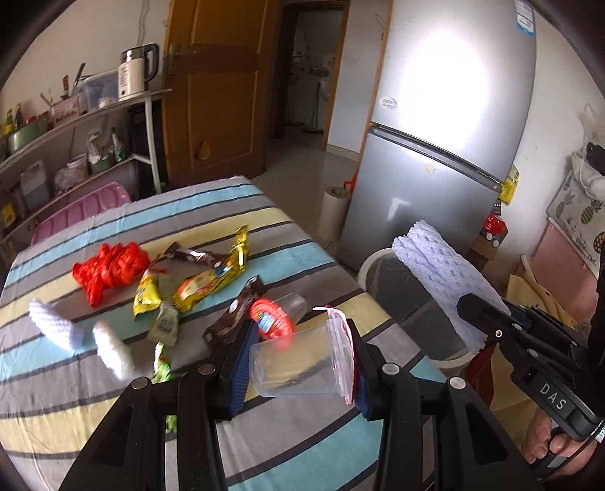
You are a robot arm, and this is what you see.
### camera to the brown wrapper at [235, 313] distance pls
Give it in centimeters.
20.6

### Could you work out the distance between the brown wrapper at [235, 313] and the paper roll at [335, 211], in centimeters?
93.5

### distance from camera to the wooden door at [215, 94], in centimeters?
98.2

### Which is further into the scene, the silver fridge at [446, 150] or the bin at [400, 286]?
silver fridge

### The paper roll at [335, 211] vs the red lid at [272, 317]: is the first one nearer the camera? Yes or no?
No.

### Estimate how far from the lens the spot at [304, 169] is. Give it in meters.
1.924

